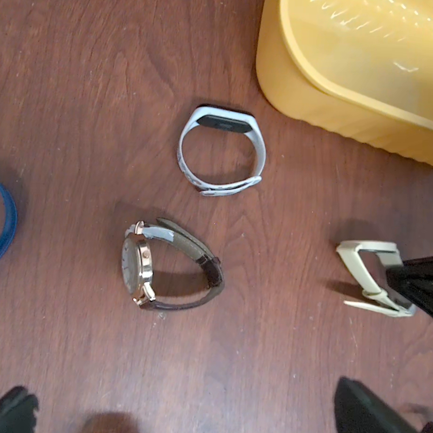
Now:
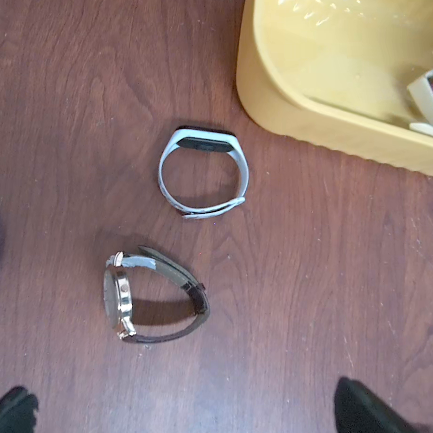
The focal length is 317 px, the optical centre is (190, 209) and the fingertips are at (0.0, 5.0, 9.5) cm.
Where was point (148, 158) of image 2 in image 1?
[168, 134]
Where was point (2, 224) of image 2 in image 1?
[24, 190]
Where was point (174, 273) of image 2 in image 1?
[190, 246]
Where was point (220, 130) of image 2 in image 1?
[239, 111]
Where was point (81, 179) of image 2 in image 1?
[102, 150]
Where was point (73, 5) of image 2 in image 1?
out of view
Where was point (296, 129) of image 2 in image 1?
[313, 113]
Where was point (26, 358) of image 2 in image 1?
[44, 320]
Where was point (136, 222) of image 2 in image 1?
[154, 196]
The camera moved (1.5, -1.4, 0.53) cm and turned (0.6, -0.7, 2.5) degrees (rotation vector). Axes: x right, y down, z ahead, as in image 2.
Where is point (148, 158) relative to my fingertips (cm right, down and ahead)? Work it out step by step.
In image 1: (168, 134)
Lens distortion: small
Corrected for the turn = (168, 134) rotated by (-0.6, 0.7, -2.5) degrees = (169, 138)
Disparity in x = 169 - 148 = 21 px
Pixels from centre = 169 - 190 = -21 px
Depth = (focal length * move right - pixels from centre * move ahead) / disparity = (317 * 1.5 - (-21) * 0.53) / 21 = (475.5 - (-11.13)) / 21 = 486.63 / 21 = 23.2 cm
Right of the camera: about -3.1 cm
Down from the camera: about -3.5 cm
Offset = (right, down, depth) - fingertips = (-3.1, -3.5, 23.2) - (0.0, 5.0, 9.5) = (-3.1, -8.5, 13.7) cm
Between the fingers? no
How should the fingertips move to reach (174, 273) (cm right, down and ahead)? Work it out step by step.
In image 1: (190, 246)
Lens distortion: small, but non-square pixels can throw off triangulation
Estimated depth: about 21.2 cm
Right of the camera: about -1.1 cm
Down from the camera: about 4.0 cm
Offset = (right, down, depth) - fingertips = (-1.1, 4.0, 21.2) - (0.0, 5.0, 9.5) = (-1.1, -1.0, 11.7) cm
Between the fingers? no
